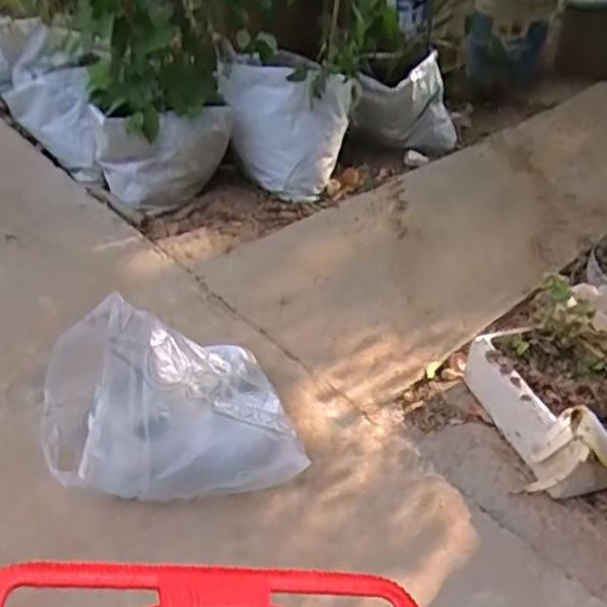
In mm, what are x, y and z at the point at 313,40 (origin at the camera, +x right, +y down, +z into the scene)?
(33, -833, 2030)

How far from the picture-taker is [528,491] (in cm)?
102.6

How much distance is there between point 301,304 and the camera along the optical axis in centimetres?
138.0

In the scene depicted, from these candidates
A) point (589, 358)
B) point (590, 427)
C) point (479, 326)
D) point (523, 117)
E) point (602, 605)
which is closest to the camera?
point (602, 605)

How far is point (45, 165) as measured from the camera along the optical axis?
217.1 centimetres

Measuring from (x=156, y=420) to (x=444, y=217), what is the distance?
1.035 meters

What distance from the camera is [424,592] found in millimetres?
876

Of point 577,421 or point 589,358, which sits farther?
point 589,358

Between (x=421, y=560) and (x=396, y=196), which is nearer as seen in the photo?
(x=421, y=560)

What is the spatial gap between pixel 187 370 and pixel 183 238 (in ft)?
2.276

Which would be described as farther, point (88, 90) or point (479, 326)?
point (88, 90)

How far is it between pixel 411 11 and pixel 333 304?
70.62 inches

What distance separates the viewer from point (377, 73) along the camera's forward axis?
1939 millimetres

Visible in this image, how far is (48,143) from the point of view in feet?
6.892

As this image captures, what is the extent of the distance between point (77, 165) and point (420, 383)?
1298mm

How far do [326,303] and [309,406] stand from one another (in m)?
0.305

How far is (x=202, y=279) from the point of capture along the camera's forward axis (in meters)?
1.410

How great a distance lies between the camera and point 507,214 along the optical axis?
1.644 metres

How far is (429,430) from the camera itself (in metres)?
1.131

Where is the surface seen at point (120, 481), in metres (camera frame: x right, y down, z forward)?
(-0.265, 0.257, 0.928)

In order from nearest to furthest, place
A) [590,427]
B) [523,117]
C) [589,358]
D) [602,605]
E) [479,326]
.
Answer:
[602,605]
[590,427]
[589,358]
[479,326]
[523,117]

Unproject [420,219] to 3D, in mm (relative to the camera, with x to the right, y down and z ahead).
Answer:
(303, -218, 1657)

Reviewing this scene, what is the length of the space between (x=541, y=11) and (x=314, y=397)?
1899 millimetres
